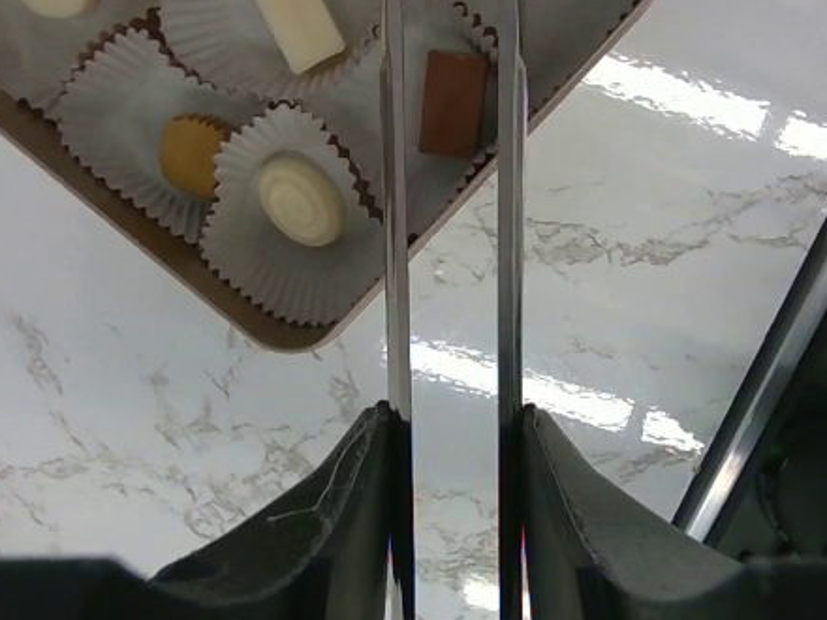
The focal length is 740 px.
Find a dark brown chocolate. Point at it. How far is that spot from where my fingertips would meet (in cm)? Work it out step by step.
Where the fingertips would meet: pixel (456, 427), depth ~ 14.9 cm
Dark brown chocolate: pixel (455, 79), depth ~ 25.8 cm
Forward = object depth - fingertip depth = 25.8 - 14.9 = 10.9 cm
Right of the fingertips ~ -0.2 cm
Down from the fingertips ~ -10.7 cm
Straight-line distance = sqrt(forward**2 + right**2 + down**2) = sqrt(10.9**2 + (-0.2)**2 + (-10.7)**2) = 15.3 cm
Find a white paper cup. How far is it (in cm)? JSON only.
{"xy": [117, 108], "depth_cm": 27.5}
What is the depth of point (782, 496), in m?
0.297
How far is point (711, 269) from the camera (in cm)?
29.6
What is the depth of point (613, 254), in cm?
29.6
